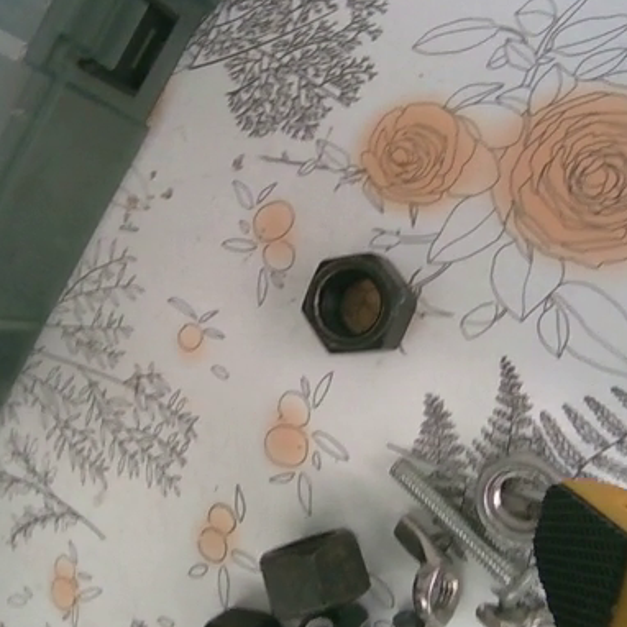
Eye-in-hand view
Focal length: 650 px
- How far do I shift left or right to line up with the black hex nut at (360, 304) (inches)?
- Right: 1.0 inches
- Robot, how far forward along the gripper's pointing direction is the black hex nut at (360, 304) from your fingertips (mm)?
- 70 millimeters
